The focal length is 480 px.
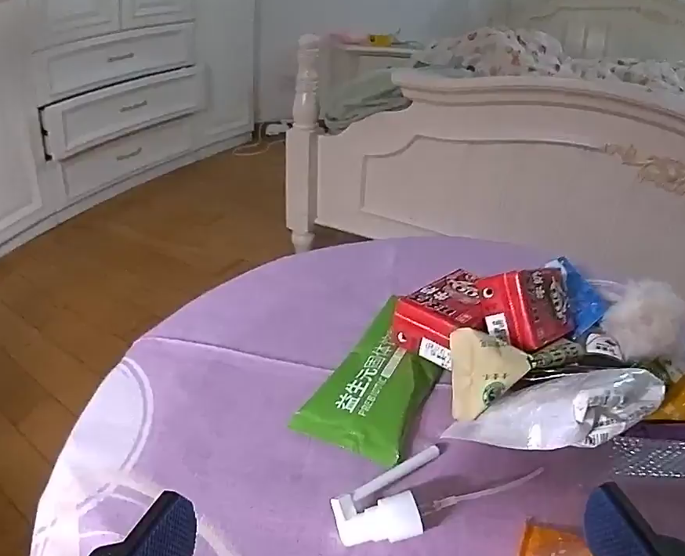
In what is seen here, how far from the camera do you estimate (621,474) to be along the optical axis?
23.3 cm

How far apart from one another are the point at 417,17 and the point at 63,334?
103.13 inches

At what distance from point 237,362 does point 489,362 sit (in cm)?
16.0

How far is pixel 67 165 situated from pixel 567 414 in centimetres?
212.0

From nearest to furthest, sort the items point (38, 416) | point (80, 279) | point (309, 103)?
1. point (38, 416)
2. point (309, 103)
3. point (80, 279)

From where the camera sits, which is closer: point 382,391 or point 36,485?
point 382,391

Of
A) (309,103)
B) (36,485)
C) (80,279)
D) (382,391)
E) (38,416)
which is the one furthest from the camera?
(80,279)

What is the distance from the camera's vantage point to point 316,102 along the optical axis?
4.129ft

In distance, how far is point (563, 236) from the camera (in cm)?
108.5

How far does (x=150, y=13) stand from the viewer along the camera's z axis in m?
1.869

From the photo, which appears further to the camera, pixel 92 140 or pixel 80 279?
pixel 92 140

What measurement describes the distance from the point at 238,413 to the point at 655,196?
3.377ft

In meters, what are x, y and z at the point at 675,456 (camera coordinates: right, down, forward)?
(0.189, 0.095, 0.213)

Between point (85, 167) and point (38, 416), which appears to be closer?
point (38, 416)

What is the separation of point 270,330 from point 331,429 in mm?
103

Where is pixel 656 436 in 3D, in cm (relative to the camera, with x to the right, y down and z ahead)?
(18.8, 9.0, 23.4)

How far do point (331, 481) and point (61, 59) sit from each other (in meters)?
2.040

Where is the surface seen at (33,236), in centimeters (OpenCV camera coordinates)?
(-129.2, -22.7, 172.4)

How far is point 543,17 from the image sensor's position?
2.524 m

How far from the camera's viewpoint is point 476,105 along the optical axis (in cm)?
104.7

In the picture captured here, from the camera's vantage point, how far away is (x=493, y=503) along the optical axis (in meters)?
0.222

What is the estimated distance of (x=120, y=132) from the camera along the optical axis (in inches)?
77.13

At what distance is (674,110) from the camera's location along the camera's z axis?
2.600 feet
